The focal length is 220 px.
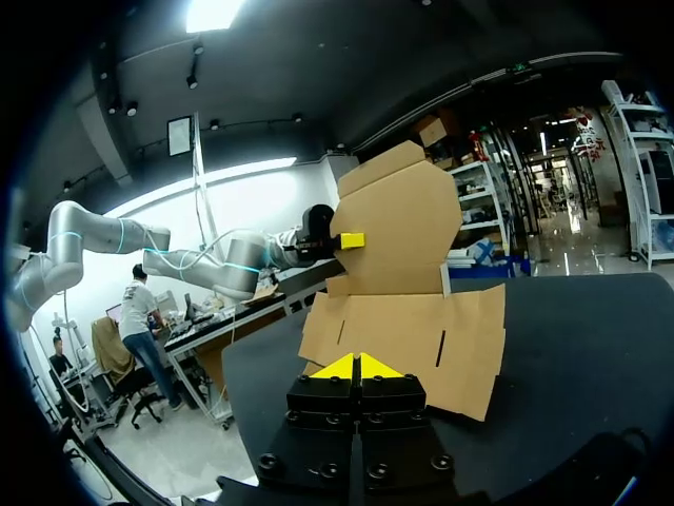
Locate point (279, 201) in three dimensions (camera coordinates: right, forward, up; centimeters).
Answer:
(-123.8, 344.5, 114.6)

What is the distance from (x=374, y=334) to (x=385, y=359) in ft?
0.156

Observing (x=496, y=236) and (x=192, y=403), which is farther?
(x=496, y=236)

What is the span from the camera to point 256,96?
2.119 metres

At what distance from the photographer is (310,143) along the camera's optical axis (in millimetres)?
3605

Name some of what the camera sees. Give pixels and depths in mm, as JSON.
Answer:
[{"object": "box", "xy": [400, 337], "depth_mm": 291}, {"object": "lid", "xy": [405, 226], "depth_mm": 296}]

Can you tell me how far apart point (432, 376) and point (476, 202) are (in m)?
2.966

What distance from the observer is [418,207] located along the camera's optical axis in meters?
0.276

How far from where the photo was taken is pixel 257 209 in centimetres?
321.1

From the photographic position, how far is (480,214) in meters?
2.454

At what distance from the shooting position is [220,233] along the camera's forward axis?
9.307ft

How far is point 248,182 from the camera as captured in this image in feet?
10.197

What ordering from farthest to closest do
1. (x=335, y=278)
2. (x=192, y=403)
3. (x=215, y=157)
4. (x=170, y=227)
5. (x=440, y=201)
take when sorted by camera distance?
(x=215, y=157) → (x=170, y=227) → (x=192, y=403) → (x=335, y=278) → (x=440, y=201)

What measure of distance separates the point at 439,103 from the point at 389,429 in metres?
3.669

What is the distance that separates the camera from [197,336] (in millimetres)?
1108

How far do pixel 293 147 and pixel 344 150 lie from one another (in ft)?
3.371

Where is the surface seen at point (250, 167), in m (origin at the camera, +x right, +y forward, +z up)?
(-1.557, 2.817, 1.554)

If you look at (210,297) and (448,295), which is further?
(210,297)
